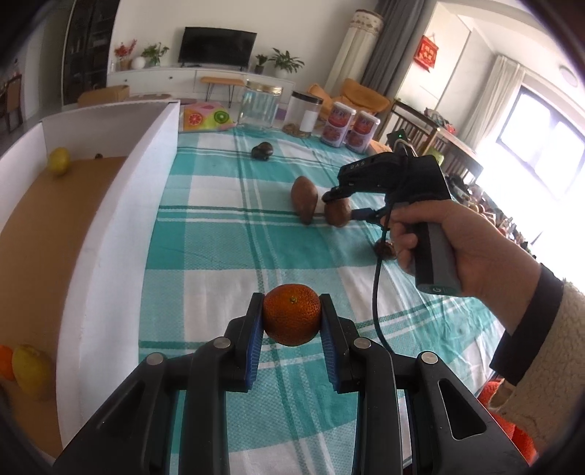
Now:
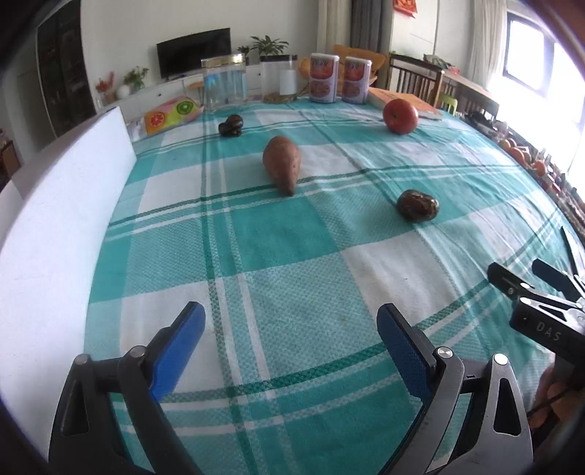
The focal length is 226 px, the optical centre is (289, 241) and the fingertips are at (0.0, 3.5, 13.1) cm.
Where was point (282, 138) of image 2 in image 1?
[306, 180]
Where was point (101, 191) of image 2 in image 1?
[159, 176]
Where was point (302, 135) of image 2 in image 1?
[315, 176]
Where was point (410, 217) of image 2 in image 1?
[381, 256]
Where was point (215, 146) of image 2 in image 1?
[248, 165]
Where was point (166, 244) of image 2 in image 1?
[219, 237]
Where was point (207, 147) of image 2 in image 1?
[241, 163]
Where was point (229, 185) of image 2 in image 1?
[264, 204]
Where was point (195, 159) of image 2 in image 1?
[233, 171]
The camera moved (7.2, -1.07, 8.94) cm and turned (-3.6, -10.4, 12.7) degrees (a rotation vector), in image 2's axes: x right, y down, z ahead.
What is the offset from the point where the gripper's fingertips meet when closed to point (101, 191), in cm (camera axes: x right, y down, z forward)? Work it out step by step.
Same point in image 1: (159, 176)
Lens distortion: too large to triangulate
Estimated depth ≈ 17.9 cm
Right of the camera ≈ -20.6 cm
Down from the camera ≈ -5.6 cm
Offset = (right, down, depth) - fingertips = (-20.6, -5.6, 17.9) - (0.0, 3.5, 13.1) = (-20.6, -9.1, 4.8) cm
Would closing now pinch that exact spot? no
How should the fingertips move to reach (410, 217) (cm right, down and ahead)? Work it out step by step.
Same point in image 1: (381, 256)
Lens distortion: too large to triangulate
Estimated depth ≈ 18.9 cm
Right of the camera ≈ 11.3 cm
Down from the camera ≈ -2.3 cm
Offset = (right, down, depth) - fingertips = (11.3, -2.3, 18.9) - (0.0, 3.5, 13.1) = (11.3, -5.8, 5.8) cm
Would closing now pinch that exact spot? no
